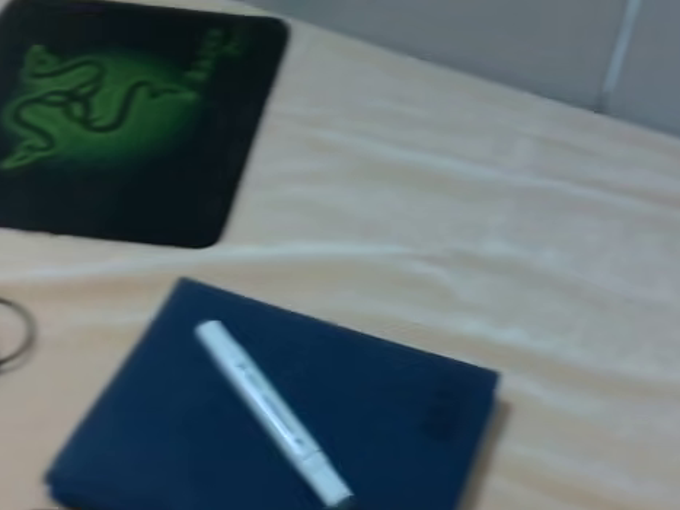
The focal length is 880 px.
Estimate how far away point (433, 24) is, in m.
0.72
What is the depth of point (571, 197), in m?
0.64
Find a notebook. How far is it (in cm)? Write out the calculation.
Position in the image: (182, 461)
Edge pixels: (111, 381), (459, 502)
Size in pixels = √((459 − 111)² + (502 − 381)²) = 368 px
Real size ≈ 20.7 cm
Distance = focal length × real size ÷ size in pixels = 880 × 20.7 ÷ 368 = 49.5 cm
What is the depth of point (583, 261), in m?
0.60
